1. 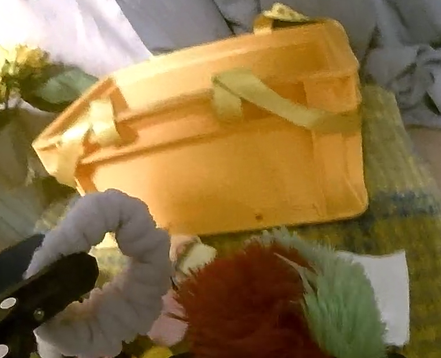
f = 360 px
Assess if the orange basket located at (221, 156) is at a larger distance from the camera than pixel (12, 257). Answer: Yes
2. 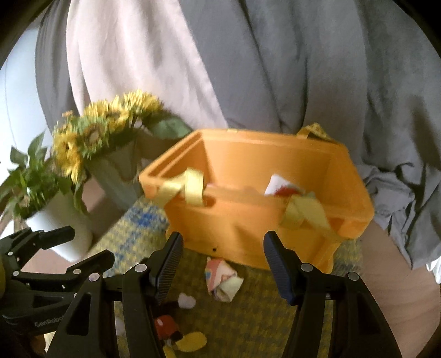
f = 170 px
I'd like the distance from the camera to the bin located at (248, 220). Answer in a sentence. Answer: The camera sees the bin located at (248, 220) at a depth of 7.5 inches.
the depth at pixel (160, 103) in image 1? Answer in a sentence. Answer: The camera sees pixel (160, 103) in image 1 at a depth of 10.5 inches.
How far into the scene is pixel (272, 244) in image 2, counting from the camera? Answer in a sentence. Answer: Pixel (272, 244) in image 2 lies at roughly 3.6 inches from the camera.
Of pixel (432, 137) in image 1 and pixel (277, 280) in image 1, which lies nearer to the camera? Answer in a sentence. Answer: The nearer to the camera, of pixel (432, 137) in image 1 and pixel (277, 280) in image 1, is pixel (277, 280) in image 1.
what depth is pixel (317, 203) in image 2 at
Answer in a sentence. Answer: Relative to the camera, pixel (317, 203) in image 2 sits at a depth of 5.0 inches.
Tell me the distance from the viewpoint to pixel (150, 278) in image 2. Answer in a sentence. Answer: Relative to the camera, pixel (150, 278) in image 2 sits at a depth of 2.7 inches.
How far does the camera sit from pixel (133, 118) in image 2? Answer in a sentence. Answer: In camera coordinates, pixel (133, 118) in image 2 has a depth of 11.4 inches.
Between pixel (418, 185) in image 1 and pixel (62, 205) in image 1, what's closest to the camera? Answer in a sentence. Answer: Comparing pixel (418, 185) in image 1 with pixel (62, 205) in image 1, the nearer to the camera is pixel (418, 185) in image 1.
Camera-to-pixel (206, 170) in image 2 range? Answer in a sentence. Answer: Pixel (206, 170) in image 2 lies at roughly 14.4 inches from the camera.
